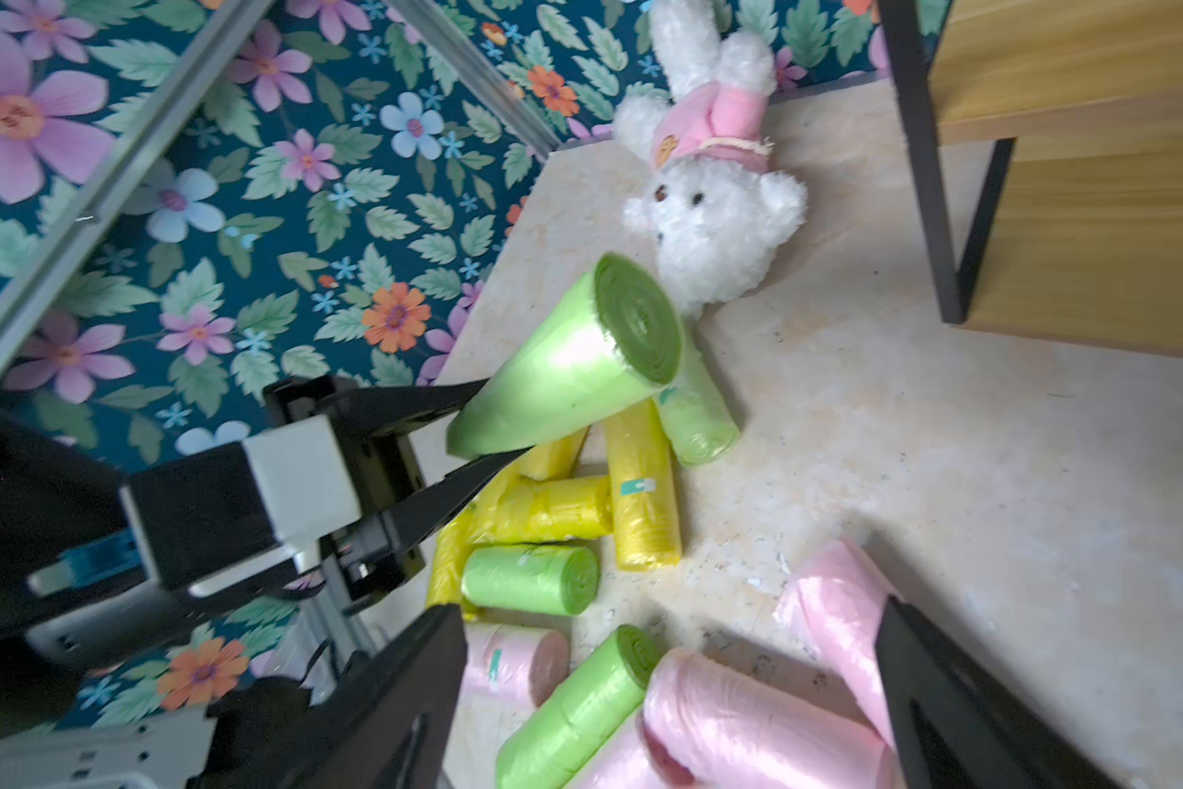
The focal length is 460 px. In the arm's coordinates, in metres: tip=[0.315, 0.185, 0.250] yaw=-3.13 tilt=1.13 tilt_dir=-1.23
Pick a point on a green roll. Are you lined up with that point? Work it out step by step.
Green roll: at (602, 355)
Where the gripper would land if lowered straight down: (907, 665)
Gap right in the image ≈ -0.030 m
Gap up in the image ≈ 0.076 m
Image right, in the arm's axes = (cos(yaw), sin(yaw)) = (cos(-3.13), sin(-3.13)) = (-1.000, -0.012)
Image up, in the arm's axes = (-sin(yaw), cos(yaw)) = (0.012, -1.000)
Move = gap right · image right + gap up · image up = -0.030 · (-1.000, -0.012) + 0.076 · (0.012, -1.000) = (0.031, -0.076) m
New position = tip + move = (0.315, 0.185) + (0.031, -0.076) = (0.346, 0.109) m
Distance to move = √(0.031² + (-0.076)²) = 0.082 m
Lined up (within 0.02 m)? 0.082 ≥ 0.02, so no
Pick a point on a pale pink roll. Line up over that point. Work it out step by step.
Pale pink roll: at (514, 670)
Where the gripper would land if lowered straight down: (907, 665)
Gap right in the image ≈ -0.272 m
Gap up in the image ≈ -0.004 m
Image right, in the arm's axes = (cos(yaw), sin(yaw)) = (cos(-3.13), sin(-3.13)) = (-1.000, -0.012)
Image up, in the arm's axes = (-sin(yaw), cos(yaw)) = (0.012, -1.000)
Move = gap right · image right + gap up · image up = -0.272 · (-1.000, -0.012) + (-0.004) · (0.012, -1.000) = (0.272, 0.007) m
New position = tip + move = (0.315, 0.185) + (0.272, 0.007) = (0.587, 0.192) m
Distance to move = √(0.272² + 0.007²) = 0.272 m
Lined up already (within 0.02 m)? 0.272 ≥ 0.02, so no
